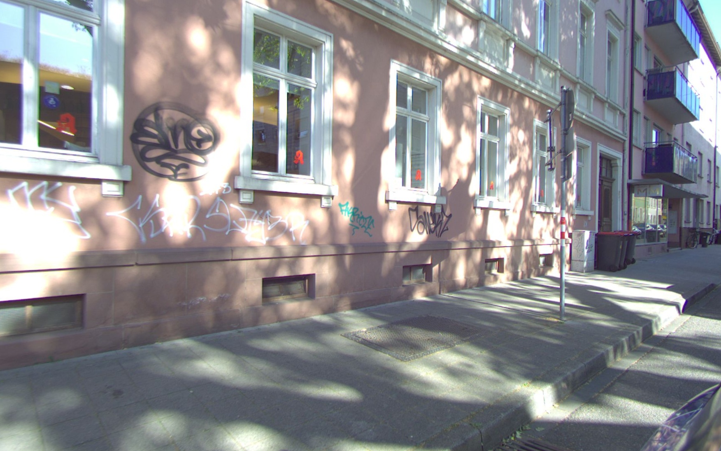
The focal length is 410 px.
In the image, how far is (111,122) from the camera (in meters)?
3.72

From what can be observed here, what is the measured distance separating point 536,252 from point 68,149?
9199 millimetres

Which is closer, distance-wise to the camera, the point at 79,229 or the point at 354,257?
the point at 79,229

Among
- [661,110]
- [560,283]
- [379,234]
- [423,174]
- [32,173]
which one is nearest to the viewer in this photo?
[32,173]

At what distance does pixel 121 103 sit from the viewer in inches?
149

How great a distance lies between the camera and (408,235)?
663 centimetres

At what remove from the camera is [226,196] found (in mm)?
4514

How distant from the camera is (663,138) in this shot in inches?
745

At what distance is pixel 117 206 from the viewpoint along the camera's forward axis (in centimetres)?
376

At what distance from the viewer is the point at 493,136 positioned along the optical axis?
8.72 metres

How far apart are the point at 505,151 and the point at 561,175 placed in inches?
111

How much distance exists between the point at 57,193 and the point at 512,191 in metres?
8.14

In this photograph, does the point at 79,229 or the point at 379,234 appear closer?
the point at 79,229

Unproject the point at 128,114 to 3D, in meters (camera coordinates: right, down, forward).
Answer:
(-2.21, -1.01, 3.80)

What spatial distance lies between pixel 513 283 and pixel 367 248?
4.02m

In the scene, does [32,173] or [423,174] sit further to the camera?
[423,174]

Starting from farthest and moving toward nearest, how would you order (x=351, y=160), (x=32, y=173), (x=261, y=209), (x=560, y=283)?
(x=560, y=283), (x=351, y=160), (x=261, y=209), (x=32, y=173)

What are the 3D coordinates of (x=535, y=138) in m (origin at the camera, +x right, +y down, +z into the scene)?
(4.10, -1.97, 9.71)

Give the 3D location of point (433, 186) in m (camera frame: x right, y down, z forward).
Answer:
(1.27, -0.66, 7.22)

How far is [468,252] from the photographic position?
25.4 ft

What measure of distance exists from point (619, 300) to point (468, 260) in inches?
102

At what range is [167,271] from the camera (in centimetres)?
400

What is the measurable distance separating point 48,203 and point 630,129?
54.4ft
